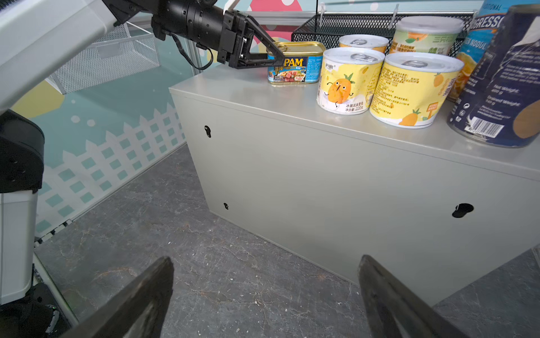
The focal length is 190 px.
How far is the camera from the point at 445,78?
0.638 feet

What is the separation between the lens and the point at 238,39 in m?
0.280

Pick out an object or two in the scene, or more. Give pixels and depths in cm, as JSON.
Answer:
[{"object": "counter", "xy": [321, 163], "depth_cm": 27.8}]

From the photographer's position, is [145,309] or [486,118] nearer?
[145,309]

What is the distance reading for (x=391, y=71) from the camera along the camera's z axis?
0.216 metres

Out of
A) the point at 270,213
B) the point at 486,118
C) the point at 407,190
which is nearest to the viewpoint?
the point at 486,118

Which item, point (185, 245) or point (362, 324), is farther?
point (185, 245)

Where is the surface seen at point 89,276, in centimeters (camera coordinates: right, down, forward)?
(-41.9, 25.6, 45.0)

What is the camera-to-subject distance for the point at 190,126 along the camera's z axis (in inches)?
14.87

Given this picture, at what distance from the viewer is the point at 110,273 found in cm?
45.3

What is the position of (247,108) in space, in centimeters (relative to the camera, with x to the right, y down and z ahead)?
(-2.7, -7.5, 28.6)

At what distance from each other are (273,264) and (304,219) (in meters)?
0.161

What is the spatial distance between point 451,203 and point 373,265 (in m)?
0.219

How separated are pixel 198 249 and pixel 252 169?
27.9cm

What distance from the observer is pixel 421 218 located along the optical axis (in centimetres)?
25.2

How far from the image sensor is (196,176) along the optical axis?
68.5cm

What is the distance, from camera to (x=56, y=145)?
0.545 meters

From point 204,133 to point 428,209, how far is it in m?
0.367
